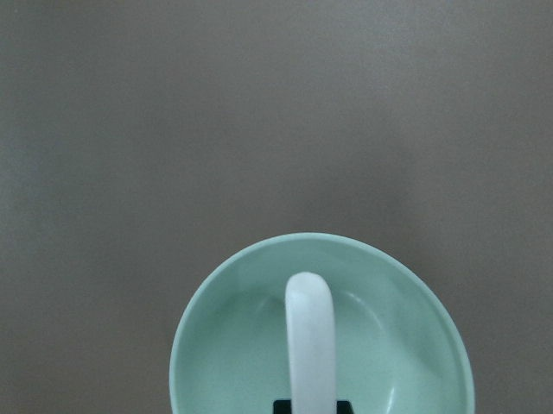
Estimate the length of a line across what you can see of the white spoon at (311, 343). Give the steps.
True size ≈ 1.6 cm
Edges: (288, 344), (335, 342)
Size in pixels = √((335 - 288)² + (344 - 342)²) = 47 px
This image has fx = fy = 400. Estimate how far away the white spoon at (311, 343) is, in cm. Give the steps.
Distance = focal length × true size / size in pixels = 400 × 1.6 / 47 = 13.6 cm
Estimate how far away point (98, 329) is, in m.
0.264
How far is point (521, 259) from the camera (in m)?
0.214
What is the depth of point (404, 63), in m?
0.239
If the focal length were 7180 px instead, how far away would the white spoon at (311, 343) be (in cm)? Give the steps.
Distance = focal length × true size / size in pixels = 7180 × 1.6 / 47 = 244.4 cm
